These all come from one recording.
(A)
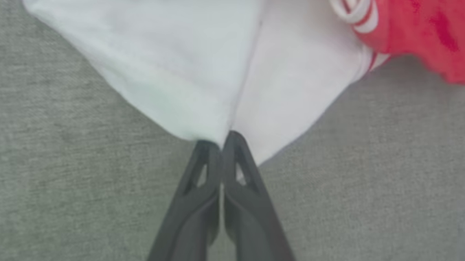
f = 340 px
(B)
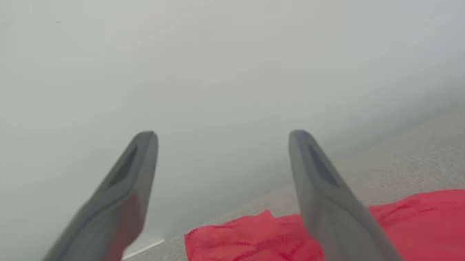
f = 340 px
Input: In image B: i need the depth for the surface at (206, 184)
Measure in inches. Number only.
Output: 18.9
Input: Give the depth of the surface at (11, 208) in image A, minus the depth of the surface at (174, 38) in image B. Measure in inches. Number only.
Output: -9.4
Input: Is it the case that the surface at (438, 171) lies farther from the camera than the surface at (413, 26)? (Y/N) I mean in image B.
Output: N
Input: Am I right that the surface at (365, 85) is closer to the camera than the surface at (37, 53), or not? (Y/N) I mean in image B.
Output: N
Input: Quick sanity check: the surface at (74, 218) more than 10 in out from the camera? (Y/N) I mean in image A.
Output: N
